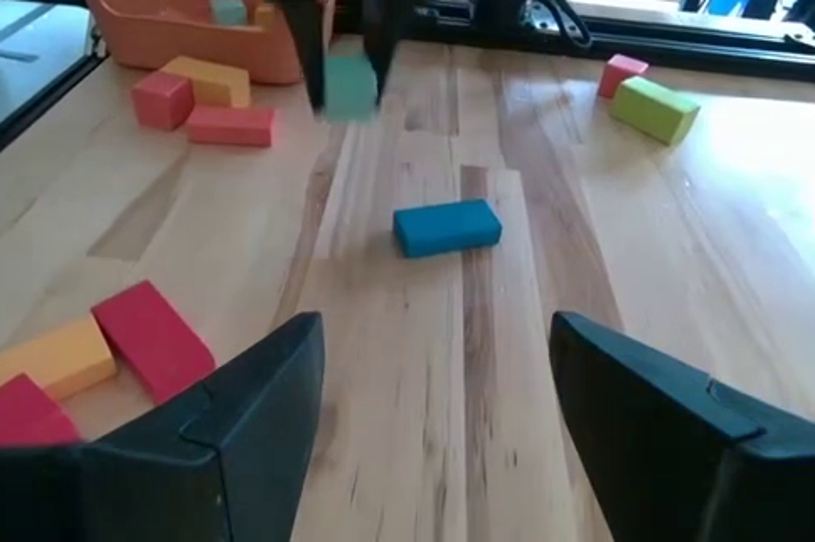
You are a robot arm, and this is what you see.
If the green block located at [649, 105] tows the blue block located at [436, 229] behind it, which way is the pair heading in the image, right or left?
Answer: right
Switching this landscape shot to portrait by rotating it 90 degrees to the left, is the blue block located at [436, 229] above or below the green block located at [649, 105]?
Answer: below
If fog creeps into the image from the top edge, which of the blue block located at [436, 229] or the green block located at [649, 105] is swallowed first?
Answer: the green block
